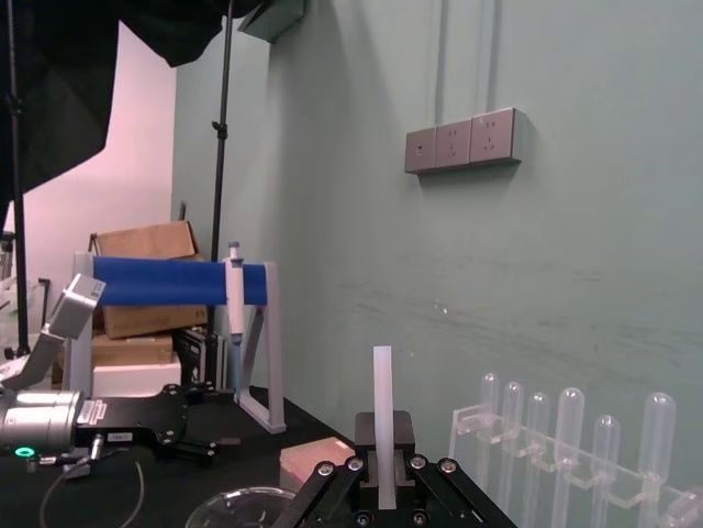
The point at (43, 230): how much farther than the point at (190, 480)?
1: 165 centimeters
2: 58 centimeters
3: 98 centimeters
1

How far back from the lens is the point at (40, 290)?
1: 102 centimeters
2: 150 centimeters
3: 324 centimeters
4: 221 centimeters
4

depth of the point at (628, 177)
1: 39 centimeters
2: 63 centimeters
3: 103 centimeters
2

distance from the point at (231, 17) to the point at (404, 384)?
1: 107 centimeters
2: 63 centimeters
1

